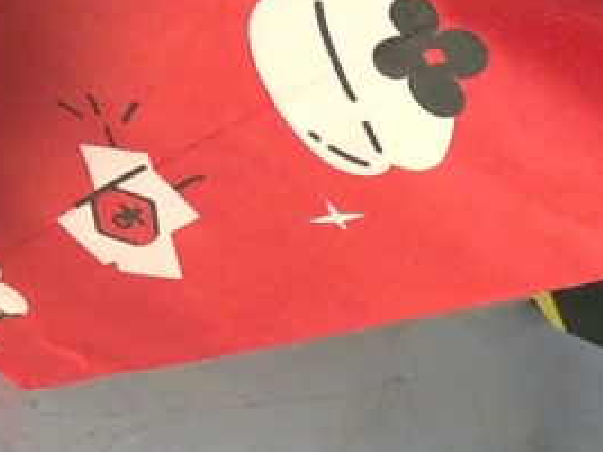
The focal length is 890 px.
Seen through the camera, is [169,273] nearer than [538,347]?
Yes

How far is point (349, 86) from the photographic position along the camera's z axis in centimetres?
14.4

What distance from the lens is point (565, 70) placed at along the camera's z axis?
0.127 m

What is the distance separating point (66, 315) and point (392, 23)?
14.7 cm

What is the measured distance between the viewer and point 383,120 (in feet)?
0.481

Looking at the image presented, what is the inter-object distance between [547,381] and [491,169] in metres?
0.405

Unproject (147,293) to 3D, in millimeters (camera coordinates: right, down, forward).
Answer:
(-38, 17, 218)

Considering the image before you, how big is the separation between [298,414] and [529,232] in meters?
0.245

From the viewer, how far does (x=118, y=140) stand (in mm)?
175

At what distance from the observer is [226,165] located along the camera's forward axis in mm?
169

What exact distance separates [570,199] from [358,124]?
36mm

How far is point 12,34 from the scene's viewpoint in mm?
162

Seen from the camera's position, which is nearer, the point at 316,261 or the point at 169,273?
the point at 316,261

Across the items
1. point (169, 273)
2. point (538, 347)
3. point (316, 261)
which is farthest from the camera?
point (538, 347)

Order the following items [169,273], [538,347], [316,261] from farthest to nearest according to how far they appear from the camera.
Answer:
1. [538,347]
2. [169,273]
3. [316,261]

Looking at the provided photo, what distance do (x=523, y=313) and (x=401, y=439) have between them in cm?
13.6

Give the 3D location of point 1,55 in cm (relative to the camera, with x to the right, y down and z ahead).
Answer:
(-5.8, -3.3, 16.7)

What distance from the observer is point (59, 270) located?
22.4 cm

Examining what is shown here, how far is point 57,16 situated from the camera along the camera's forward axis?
0.154 m

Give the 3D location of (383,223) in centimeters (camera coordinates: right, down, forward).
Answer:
(1.5, 0.0, 16.6)

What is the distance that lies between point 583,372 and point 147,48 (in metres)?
0.461

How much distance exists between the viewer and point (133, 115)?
168 millimetres
